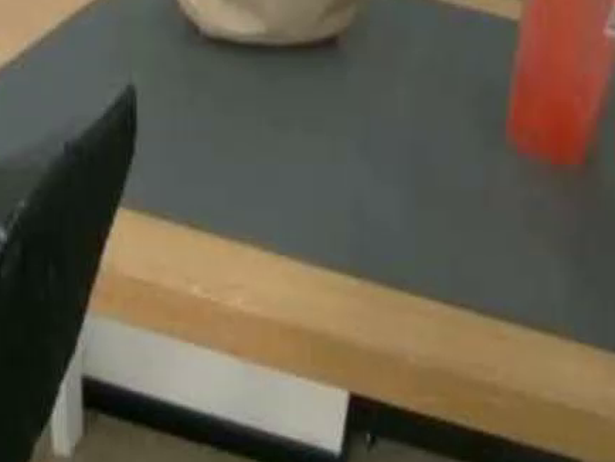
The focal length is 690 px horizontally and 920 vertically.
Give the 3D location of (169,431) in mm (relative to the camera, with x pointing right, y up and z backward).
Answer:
(-253, -273, -1324)

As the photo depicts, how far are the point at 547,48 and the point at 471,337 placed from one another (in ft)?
0.571

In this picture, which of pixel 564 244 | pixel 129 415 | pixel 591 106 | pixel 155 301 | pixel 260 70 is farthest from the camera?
pixel 129 415

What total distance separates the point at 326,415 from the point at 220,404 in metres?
0.197

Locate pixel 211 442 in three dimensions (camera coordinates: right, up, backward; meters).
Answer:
(-0.173, -0.287, -1.316)

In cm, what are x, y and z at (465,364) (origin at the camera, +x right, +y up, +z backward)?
(6.7, -4.2, -29.5)

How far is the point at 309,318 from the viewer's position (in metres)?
0.304

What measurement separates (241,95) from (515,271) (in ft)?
0.630

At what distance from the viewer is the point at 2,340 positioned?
8.9 cm

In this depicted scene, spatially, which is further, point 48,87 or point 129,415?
point 129,415

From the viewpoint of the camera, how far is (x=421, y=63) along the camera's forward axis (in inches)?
20.74

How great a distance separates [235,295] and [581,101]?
24.5cm

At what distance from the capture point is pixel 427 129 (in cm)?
44.6

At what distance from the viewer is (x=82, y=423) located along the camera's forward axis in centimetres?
131.7

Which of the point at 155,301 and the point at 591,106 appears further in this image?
the point at 591,106

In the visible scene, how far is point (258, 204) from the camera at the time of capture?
35.7 cm

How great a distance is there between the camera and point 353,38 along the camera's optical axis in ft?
1.775

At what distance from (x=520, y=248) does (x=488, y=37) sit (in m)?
0.277

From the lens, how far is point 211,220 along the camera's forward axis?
341mm

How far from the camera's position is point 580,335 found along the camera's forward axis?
0.316 metres

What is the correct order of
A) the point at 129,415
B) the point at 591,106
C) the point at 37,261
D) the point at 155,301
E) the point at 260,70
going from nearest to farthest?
1. the point at 37,261
2. the point at 155,301
3. the point at 591,106
4. the point at 260,70
5. the point at 129,415

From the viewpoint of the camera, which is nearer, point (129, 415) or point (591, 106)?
point (591, 106)

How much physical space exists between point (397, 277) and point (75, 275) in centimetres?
23.6
